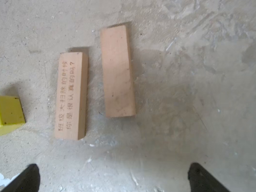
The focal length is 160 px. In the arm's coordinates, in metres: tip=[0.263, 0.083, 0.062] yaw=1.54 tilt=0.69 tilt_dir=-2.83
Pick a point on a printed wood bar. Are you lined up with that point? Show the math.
Printed wood bar: pixel (70, 95)
Where the gripper would land if lowered vertically: (126, 152)
Error right in the image: about -0.047 m
Error up in the image: about 0.047 m
Image right, in the arm's axes = (cos(yaw), sin(yaw)) = (cos(1.54), sin(1.54)) = (0.031, 1.000)
Image up, in the arm's axes = (-sin(yaw), cos(yaw)) = (-1.000, 0.031)
Move = error right * image right + error up * image up = -0.047 * (0.031, 1.000) + 0.047 * (-1.000, 0.031) = (-0.048, -0.046) m
New position = tip + move = (0.263, 0.083) + (-0.048, -0.046) = (0.215, 0.037) m
Distance to move = sqrt((-0.048)^2 + (-0.046)^2) = 0.066 m
Lined up (within 0.02 m)? 0.066 >= 0.02, so no
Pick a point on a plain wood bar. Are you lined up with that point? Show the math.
Plain wood bar: pixel (117, 70)
Where the gripper would land if lowered vertically: (126, 152)
Error right in the image: about -0.004 m
Error up in the image: about 0.066 m
Image right, in the arm's axes = (cos(yaw), sin(yaw)) = (cos(1.54), sin(1.54)) = (0.031, 1.000)
Image up, in the arm's axes = (-sin(yaw), cos(yaw)) = (-1.000, 0.031)
Move = error right * image right + error up * image up = -0.004 * (0.031, 1.000) + 0.066 * (-1.000, 0.031) = (-0.066, -0.002) m
New position = tip + move = (0.263, 0.083) + (-0.066, -0.002) = (0.197, 0.081) m
Distance to move = sqrt((-0.066)^2 + (-0.002)^2) = 0.066 m
Lined up (within 0.02 m)? 0.066 >= 0.02, so no
